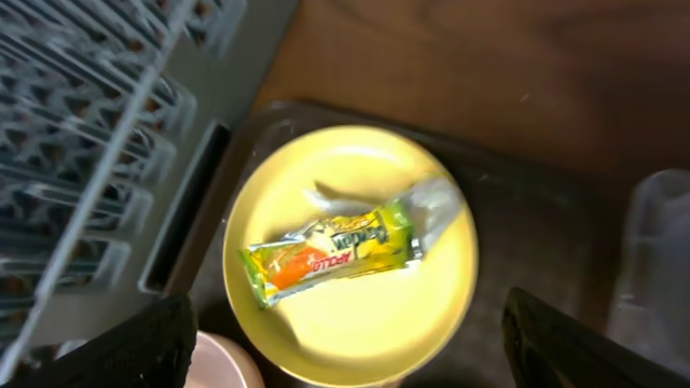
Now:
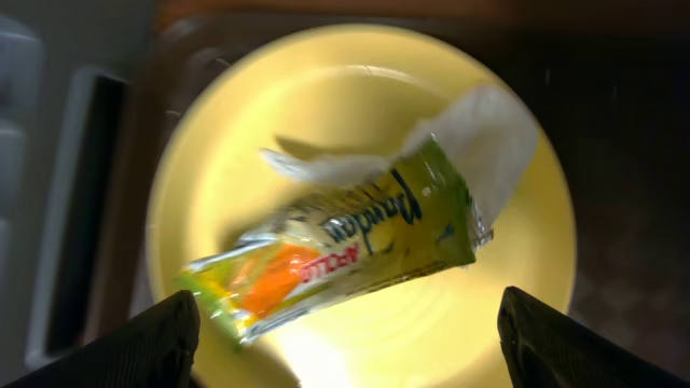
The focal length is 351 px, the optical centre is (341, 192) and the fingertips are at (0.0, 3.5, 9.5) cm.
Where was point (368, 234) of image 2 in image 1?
[357, 247]
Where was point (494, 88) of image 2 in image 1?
[440, 179]
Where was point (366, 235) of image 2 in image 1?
[355, 247]
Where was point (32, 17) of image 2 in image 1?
[196, 85]
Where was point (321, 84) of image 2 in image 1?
[348, 156]
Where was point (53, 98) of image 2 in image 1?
[195, 134]
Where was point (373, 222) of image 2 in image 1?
[361, 240]
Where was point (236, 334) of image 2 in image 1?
[264, 298]
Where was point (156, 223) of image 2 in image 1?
[230, 217]
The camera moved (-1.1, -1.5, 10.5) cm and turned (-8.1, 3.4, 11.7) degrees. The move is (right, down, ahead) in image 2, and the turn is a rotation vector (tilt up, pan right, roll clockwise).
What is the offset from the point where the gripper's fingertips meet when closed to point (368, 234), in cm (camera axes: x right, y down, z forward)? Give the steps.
In image 1: (357, 247)
Lens distortion: small
With the camera's turn undone = (357, 247) rotated by (8.1, -3.4, -11.7) degrees = (342, 195)
Disparity in y = 195 − 234 = -39 px
Pixels from centre = 195 − 192 = 3 px
Depth = (focal length × move down − pixels from centre × move ahead) ÷ disparity = (351 × (-1.5) − 3 × 10.5) ÷ (-39) = (-526.5 − 31.5) ÷ (-39) = -558 ÷ (-39) = 14.3 cm
Right of the camera = (x − centre x) × depth ÷ focal length = (368 − 341) × 14.3 ÷ 351 = 1.1 cm
Down from the camera = (y − centre y) × depth ÷ focal length = (234 − 192) × 14.3 ÷ 351 = 1.7 cm
From the fingertips = (right, down, depth) − fingertips = (1.1, 1.7, 14.3) − (0.0, 3.5, 9.5) = (1.1, -1.8, 4.8) cm
Is that point where the fingertips would close? no
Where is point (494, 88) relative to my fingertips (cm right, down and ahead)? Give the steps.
In image 1: (440, 179)
Lens distortion: small
With the camera's turn undone = (440, 179) rotated by (8.1, -3.4, -11.7) degrees = (410, 112)
Disparity in x = 410 − 494 = -84 px
Pixels from centre = 410 − 341 = 69 px
Depth = (focal length × move right − pixels from centre × move ahead) ÷ disparity = (351 × (-1.1) − 69 × 10.5) ÷ (-84) = (-386.1 − 724.5) ÷ (-84) = -1110.6 ÷ (-84) = 13.2 cm
Right of the camera = (x − centre x) × depth ÷ focal length = (494 − 341) × 13.2 ÷ 351 = 5.8 cm
Down from the camera = (y − centre y) × depth ÷ focal length = (88 − 192) × 13.2 ÷ 351 = -3.9 cm
From the fingertips = (right, down, depth) − fingertips = (5.8, -3.9, 13.2) − (0.0, 3.5, 9.5) = (5.8, -7.4, 3.7) cm
Is that point where the fingertips would close? no
